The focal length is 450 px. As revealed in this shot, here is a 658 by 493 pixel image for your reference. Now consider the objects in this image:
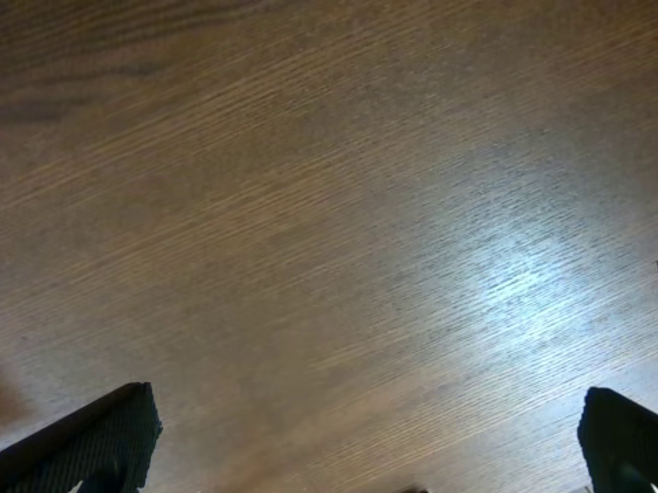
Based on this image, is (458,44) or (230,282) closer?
(458,44)

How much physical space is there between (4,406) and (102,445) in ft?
0.85

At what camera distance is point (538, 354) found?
279 millimetres

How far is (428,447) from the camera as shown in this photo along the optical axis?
0.30 meters

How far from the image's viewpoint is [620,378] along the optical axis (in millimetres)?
288

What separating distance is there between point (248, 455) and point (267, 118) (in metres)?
0.22

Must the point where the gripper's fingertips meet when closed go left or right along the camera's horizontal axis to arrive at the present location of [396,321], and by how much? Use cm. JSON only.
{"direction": "right", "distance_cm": 3.4}

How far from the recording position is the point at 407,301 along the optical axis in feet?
0.87

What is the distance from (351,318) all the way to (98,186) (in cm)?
15.4

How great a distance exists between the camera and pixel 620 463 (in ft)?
0.25

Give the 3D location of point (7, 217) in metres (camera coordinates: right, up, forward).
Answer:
(-0.165, 0.015, 0.242)

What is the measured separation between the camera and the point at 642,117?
0.757 ft

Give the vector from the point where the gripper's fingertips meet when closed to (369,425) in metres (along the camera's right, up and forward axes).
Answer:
(0.020, -0.084, 0.199)

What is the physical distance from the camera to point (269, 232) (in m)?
0.25

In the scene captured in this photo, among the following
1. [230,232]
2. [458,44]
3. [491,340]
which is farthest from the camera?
[491,340]

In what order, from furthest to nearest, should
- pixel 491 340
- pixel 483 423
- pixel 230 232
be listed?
pixel 483 423 → pixel 491 340 → pixel 230 232

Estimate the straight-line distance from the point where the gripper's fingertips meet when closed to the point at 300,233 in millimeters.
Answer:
161

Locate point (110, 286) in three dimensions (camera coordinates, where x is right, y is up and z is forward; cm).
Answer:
(-12.0, -2.2, 25.6)

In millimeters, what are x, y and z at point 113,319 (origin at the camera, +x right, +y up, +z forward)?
(-122, -42, 263)

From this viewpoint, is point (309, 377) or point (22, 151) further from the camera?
point (309, 377)

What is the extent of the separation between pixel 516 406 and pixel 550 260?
0.348 feet

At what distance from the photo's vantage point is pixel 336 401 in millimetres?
286

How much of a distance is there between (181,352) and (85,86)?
0.15m

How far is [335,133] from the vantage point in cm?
23.1

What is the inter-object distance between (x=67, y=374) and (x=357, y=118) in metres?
0.22

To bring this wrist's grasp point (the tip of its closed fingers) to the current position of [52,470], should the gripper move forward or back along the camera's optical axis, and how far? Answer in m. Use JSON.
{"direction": "back", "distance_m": 0.026}

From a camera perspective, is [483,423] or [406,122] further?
[483,423]
